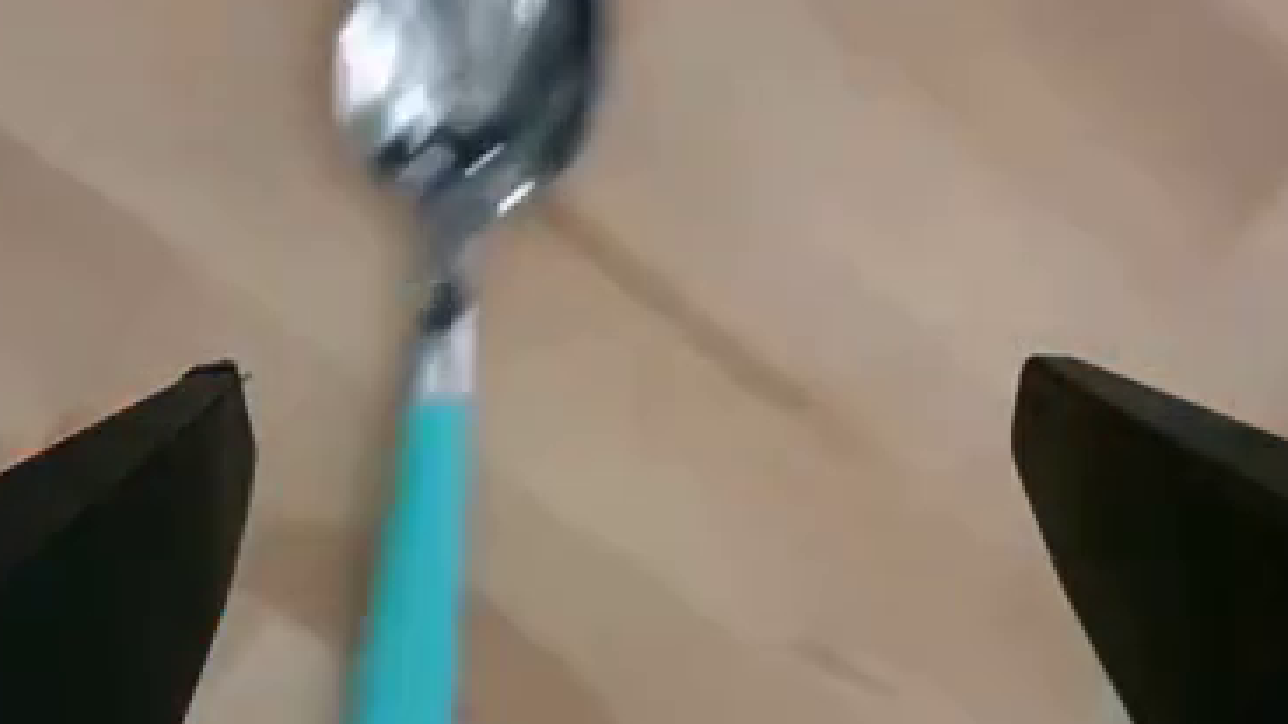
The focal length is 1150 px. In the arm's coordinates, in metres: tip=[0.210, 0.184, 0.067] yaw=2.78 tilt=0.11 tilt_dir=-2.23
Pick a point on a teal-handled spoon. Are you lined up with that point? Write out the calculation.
Teal-handled spoon: pixel (449, 222)
Going straight down, the gripper lands at: (609, 227)
Gap right in the picture: about -0.025 m
Gap up in the picture: about 0.002 m
Picture right, in the arm's axes = (cos(yaw), sin(yaw)) = (cos(2.78), sin(2.78)) = (-0.935, 0.354)
Picture up, in the arm's axes = (-sin(yaw), cos(yaw)) = (-0.354, -0.935)
Move = gap right * picture right + gap up * picture up = -0.025 * (-0.935, 0.354) + 0.002 * (-0.354, -0.935) = (0.023, -0.011) m
Target = tip + move = (0.210, 0.184) + (0.023, -0.011) = (0.233, 0.173) m
Distance to move = sqrt(0.023^2 + (-0.011)^2) = 0.025 m
Lined up (within 0.02 m)? 0.025 >= 0.02, so no
